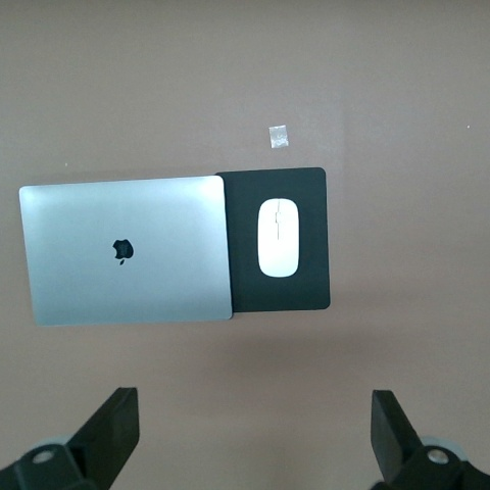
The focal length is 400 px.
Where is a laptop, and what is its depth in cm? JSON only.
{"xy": [127, 250], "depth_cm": 57.2}
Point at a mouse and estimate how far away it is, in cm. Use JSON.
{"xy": [279, 237], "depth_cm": 57.3}
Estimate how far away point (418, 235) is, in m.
0.567
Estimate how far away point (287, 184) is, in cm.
56.5
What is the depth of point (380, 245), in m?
0.571
